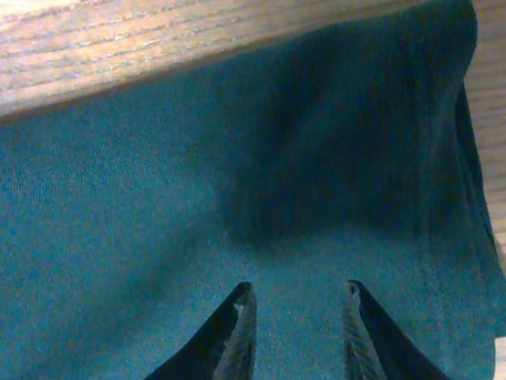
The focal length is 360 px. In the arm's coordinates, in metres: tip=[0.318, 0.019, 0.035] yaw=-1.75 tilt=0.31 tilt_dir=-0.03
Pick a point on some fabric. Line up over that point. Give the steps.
Fabric: pixel (274, 171)
Where the gripper would land: (304, 256)
Offset right in the picture ≈ -0.012 m
Offset up in the picture ≈ 0.033 m
Picture right, in the arm's axes = (cos(yaw), sin(yaw)) = (cos(-1.75), sin(-1.75)) = (-0.178, -0.984)
Picture up, in the arm's axes = (-sin(yaw), cos(yaw)) = (0.984, -0.178)
Move = offset right · picture right + offset up · picture up = -0.012 · (-0.178, -0.984) + 0.033 · (0.984, -0.178) = (0.035, 0.006) m
New position = tip + move = (0.318, 0.019) + (0.035, 0.006) = (0.353, 0.025) m
Length of the move = √(0.035² + 0.006²) = 0.036 m
Lined up before moving (within 0.02 m)? 0.036 ≥ 0.02, so no
